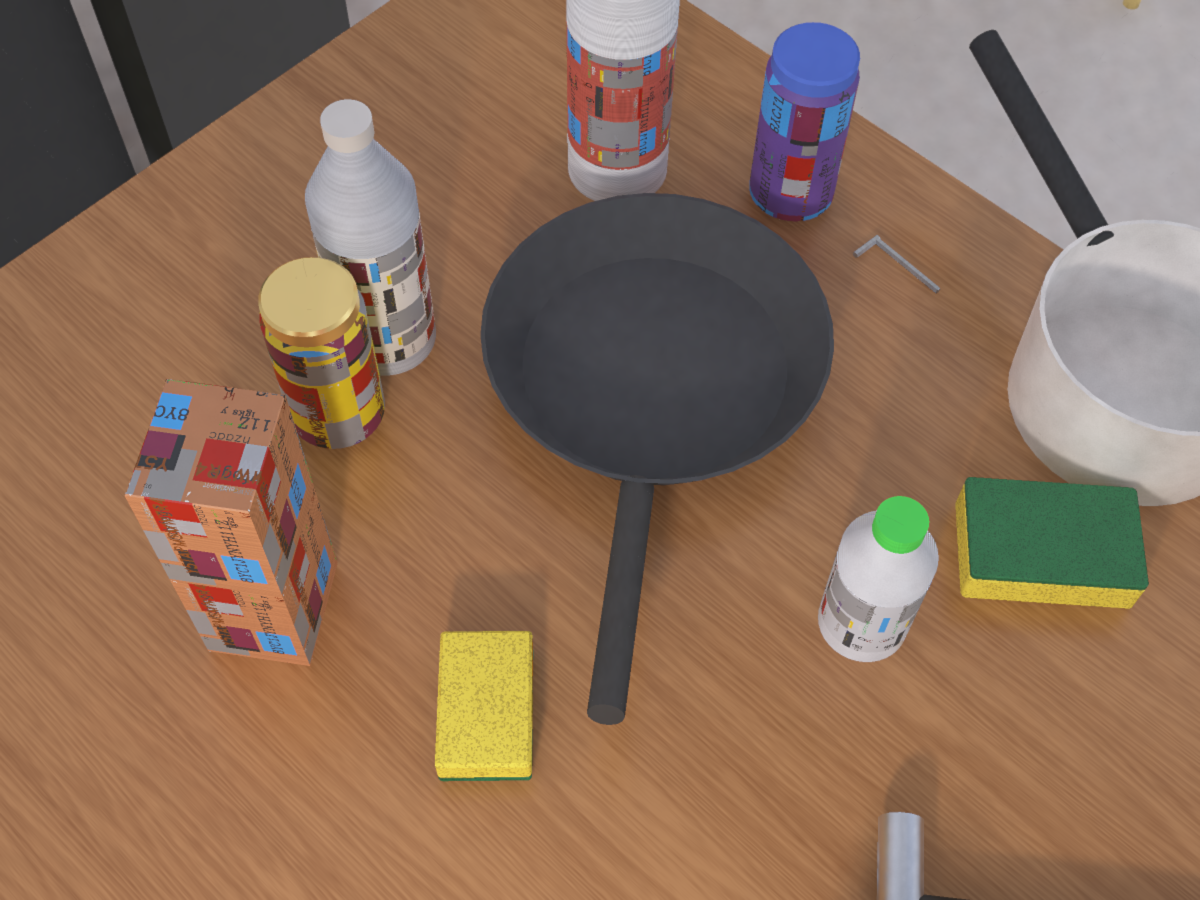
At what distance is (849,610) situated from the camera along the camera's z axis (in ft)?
2.952

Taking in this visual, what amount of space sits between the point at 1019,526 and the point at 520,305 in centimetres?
37.1

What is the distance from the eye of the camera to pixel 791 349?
105.7cm

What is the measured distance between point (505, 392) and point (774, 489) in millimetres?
192

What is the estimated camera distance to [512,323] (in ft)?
3.454

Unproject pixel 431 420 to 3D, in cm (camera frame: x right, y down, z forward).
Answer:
(-11.6, -2.0, 103.5)

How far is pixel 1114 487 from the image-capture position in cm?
97.6

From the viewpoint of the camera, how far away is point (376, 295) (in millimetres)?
974

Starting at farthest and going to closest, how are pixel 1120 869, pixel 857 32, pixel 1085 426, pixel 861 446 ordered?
pixel 857 32, pixel 861 446, pixel 1085 426, pixel 1120 869

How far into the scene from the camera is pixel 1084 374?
1.056 meters

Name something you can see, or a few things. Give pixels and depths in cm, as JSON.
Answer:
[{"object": "bottle", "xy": [373, 234], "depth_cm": 92.2}, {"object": "jar", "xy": [322, 351], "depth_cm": 92.2}]

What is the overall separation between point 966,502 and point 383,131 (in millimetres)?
531

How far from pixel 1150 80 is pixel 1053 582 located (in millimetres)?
1783

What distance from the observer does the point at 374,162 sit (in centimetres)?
90.2

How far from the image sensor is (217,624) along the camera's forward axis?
90.5 cm

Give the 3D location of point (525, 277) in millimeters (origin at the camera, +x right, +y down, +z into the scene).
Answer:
(-53, -122, 1063)

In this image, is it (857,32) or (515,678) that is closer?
(515,678)

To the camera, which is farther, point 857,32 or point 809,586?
point 857,32
